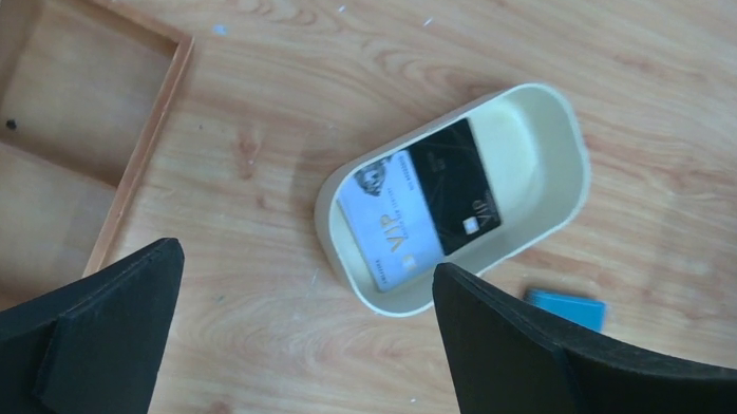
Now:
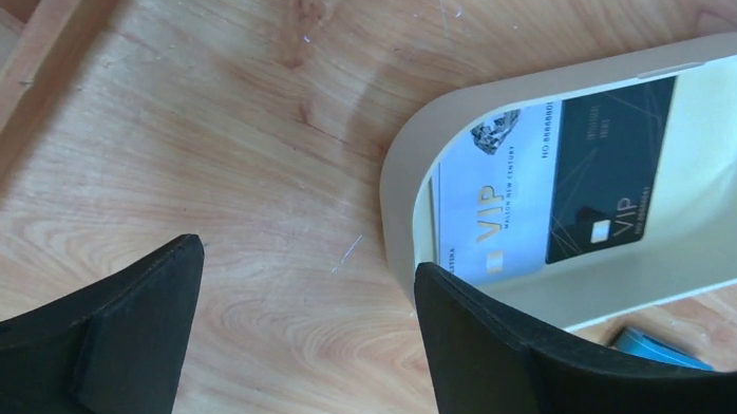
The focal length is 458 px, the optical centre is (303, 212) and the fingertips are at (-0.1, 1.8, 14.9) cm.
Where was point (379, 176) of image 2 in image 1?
[315, 227]
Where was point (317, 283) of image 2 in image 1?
[299, 307]
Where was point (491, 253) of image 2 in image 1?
[405, 257]
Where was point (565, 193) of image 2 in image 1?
[435, 207]
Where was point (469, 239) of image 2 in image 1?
[386, 251]
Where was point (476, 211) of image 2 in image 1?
[383, 232]
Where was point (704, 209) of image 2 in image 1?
[535, 195]
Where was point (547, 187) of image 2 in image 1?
[422, 206]
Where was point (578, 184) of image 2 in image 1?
[441, 200]
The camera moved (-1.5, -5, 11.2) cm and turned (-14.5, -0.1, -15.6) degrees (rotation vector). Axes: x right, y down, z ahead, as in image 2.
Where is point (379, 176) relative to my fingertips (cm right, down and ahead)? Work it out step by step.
Same point in image 1: (315, 227)
Lens distortion: small
Without the rotation = (315, 227) rotated by (14.5, 0.1, 15.6) degrees = (328, 114)
Parallax in y = 114 − 176 = -62 px
Pixels from centre = 114 − 212 = -98 px
Depth = (focal length × move down − pixels from centre × move ahead) / parallax = (458 × (-5) − (-98) × 11.2) / (-62) = (-2290 − (-1097.6)) / (-62) = -1192.4 / (-62) = 19.2 cm
Right of the camera = (x − centre x) × depth / focal length = (379 − 303) × 19.2 / 458 = 3.2 cm
Down from the camera = (y − centre y) × depth / focal length = (176 − 212) × 19.2 / 458 = -1.5 cm
Offset = (right, down, depth) − fingertips = (3.2, -1.5, 19.2) − (-0.1, 1.8, 14.9) = (3.3, -3.3, 4.3) cm
Between the fingers? no
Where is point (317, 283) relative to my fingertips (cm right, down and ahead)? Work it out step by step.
Same point in image 1: (299, 307)
Lens distortion: small
Without the rotation = (299, 307) rotated by (14.5, 0.1, 15.6) degrees = (291, 187)
Parallax in y = 187 − 283 = -96 px
Pixels from centre = 187 − 212 = -25 px
Depth = (focal length × move down − pixels from centre × move ahead) / parallax = (458 × (-5) − (-25) × 11.2) / (-96) = (-2290 − (-280)) / (-96) = -2010 / (-96) = 20.9 cm
Right of the camera = (x − centre x) × depth / focal length = (317 − 303) × 20.9 / 458 = 0.6 cm
Down from the camera = (y − centre y) × depth / focal length = (283 − 212) × 20.9 / 458 = 3.2 cm
Offset = (right, down, depth) − fingertips = (0.6, 3.2, 20.9) − (-0.1, 1.8, 14.9) = (0.7, 1.4, 6.0) cm
Between the fingers? no
